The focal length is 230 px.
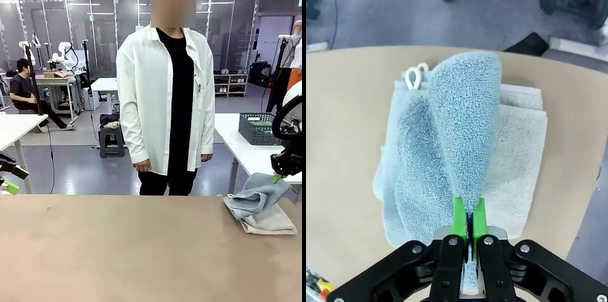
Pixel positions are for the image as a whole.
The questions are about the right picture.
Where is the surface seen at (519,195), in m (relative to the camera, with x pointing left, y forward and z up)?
(-0.076, 0.265, -0.053)

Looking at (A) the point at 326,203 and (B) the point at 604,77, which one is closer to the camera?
(B) the point at 604,77

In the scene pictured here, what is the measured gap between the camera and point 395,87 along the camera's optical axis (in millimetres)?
280

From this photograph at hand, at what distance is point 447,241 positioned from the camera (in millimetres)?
99

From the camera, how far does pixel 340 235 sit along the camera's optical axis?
16.75 inches

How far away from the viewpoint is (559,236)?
11.17 inches

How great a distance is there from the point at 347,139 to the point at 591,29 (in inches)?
46.32

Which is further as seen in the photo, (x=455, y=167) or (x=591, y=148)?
(x=591, y=148)

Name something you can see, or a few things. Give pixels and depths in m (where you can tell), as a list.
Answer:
- blue-grey towel (447, 151)
- beige towel (521, 157): 0.254 m

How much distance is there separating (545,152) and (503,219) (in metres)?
0.099

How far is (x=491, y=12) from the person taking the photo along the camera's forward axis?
102.0 centimetres

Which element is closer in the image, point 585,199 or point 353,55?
point 585,199

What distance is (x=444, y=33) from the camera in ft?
3.667

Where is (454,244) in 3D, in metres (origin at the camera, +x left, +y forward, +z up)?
(0.001, 0.097, -0.042)

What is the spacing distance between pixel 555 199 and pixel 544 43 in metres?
0.944

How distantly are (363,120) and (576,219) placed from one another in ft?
1.133

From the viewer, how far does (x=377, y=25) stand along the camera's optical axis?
1.220 m

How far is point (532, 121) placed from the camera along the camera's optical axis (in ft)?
0.801
